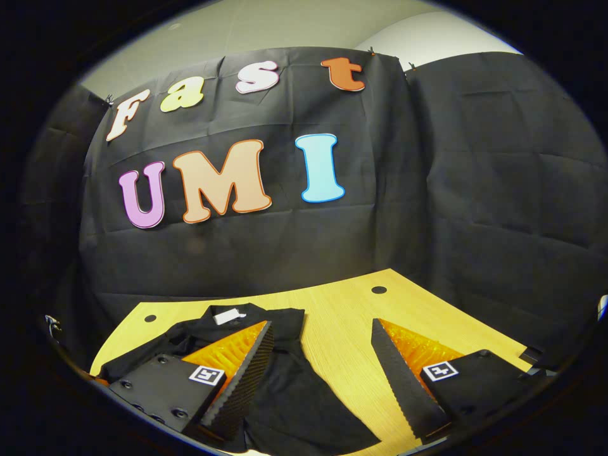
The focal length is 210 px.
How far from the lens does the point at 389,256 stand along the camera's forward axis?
0.82 metres

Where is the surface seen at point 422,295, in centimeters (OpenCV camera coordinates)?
(38.6, 23.9, 56.5)

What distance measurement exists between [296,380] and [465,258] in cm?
85.9

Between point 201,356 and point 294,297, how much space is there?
0.62m

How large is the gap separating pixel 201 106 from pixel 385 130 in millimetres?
781

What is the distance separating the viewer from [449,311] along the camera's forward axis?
1.445 feet

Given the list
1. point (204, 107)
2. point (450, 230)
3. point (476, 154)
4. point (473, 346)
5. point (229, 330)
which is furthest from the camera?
point (450, 230)

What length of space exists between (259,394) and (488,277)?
3.019ft

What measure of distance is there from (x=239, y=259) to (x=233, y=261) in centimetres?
2.4

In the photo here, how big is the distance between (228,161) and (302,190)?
300 millimetres

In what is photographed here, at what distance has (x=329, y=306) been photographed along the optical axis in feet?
1.93

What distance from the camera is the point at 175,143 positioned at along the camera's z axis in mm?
667

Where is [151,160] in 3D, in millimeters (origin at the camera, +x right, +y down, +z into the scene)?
(-641, -341, 657)

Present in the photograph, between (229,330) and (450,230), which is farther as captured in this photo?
(450,230)

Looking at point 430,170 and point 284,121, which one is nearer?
point 284,121

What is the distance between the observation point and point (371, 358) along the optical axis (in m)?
0.33

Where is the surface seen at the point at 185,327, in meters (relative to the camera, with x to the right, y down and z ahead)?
(-0.347, 0.311, 0.462)

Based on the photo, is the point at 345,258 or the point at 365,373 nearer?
the point at 365,373

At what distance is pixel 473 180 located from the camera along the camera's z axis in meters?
0.63

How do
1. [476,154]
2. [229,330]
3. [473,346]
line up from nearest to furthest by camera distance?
1. [473,346]
2. [229,330]
3. [476,154]

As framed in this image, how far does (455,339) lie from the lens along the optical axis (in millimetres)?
326

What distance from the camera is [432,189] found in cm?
83.0

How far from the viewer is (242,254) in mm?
739
